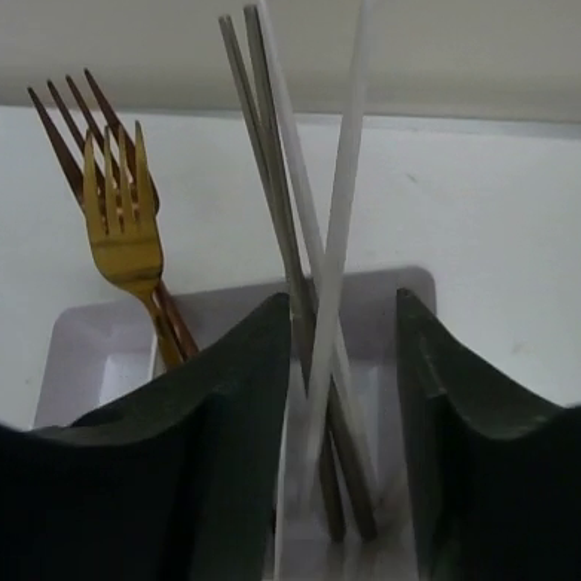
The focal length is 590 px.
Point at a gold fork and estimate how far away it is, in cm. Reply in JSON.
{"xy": [121, 231], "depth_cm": 19.3}
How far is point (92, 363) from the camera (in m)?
0.276
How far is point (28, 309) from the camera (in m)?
0.304
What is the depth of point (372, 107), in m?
0.389
